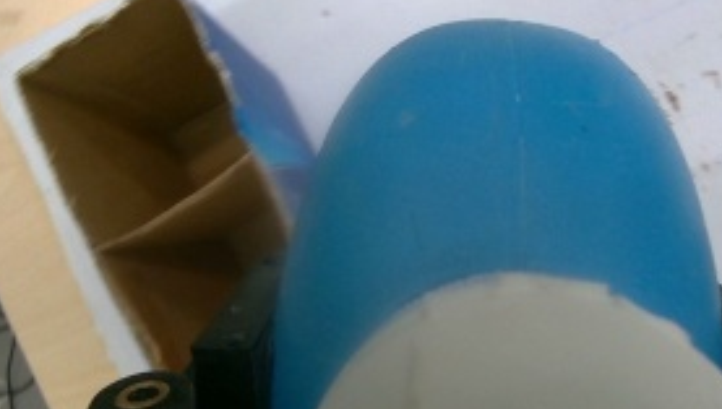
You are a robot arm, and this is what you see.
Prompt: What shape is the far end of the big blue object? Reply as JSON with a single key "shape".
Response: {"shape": "rounded"}

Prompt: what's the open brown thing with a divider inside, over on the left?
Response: a cardboard box

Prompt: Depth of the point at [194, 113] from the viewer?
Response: 0.45 m.

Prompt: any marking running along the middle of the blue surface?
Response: a thin, faint seam-like line

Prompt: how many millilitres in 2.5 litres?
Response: 2.5 litres is 2,500 millilitres.

